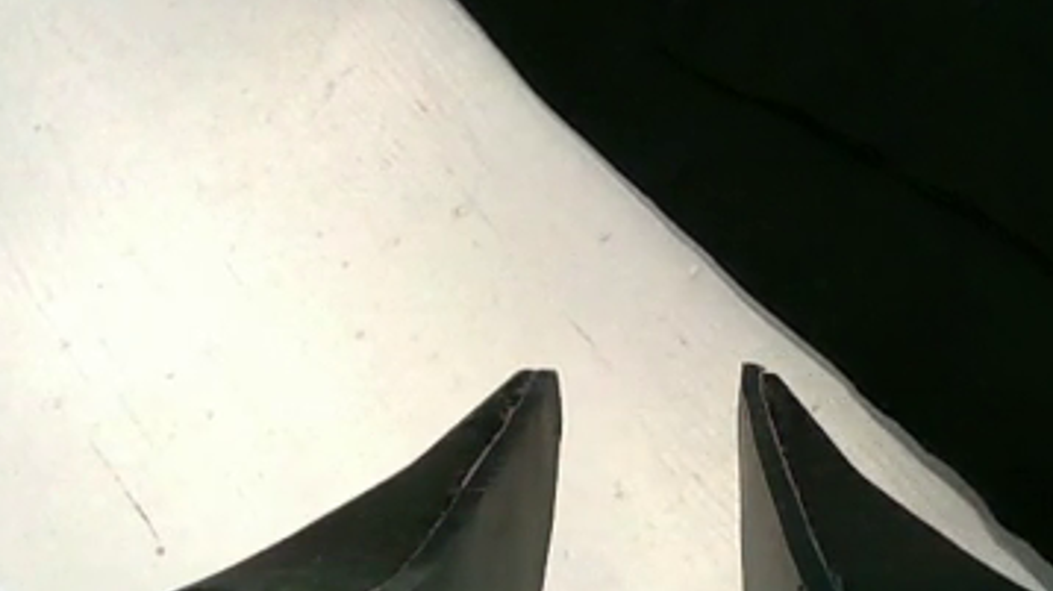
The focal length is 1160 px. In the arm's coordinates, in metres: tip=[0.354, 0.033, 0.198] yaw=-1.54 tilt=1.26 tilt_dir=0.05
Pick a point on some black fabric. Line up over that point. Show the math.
Black fabric: at (1051, 95)
Spot straight below the gripper: (711, 574)
Offset right in the picture: about 0.098 m
Offset up in the picture: about 0.128 m
Picture right, in the arm's axes = (cos(yaw), sin(yaw)) = (cos(-1.54), sin(-1.54)) = (0.031, -1.000)
Picture up, in the arm's axes = (-sin(yaw), cos(yaw)) = (1.000, 0.031)
Move = offset right * picture right + offset up * picture up = 0.098 * (0.031, -1.000) + 0.128 * (1.000, 0.031) = (0.131, -0.094) m
Goal = tip + move = (0.354, 0.033) + (0.131, -0.094) = (0.485, -0.061) m
Distance to move = sqrt(0.131^2 + (-0.094)^2) = 0.161 m
Lined up already (within 0.02 m)? 0.161 >= 0.02, so no
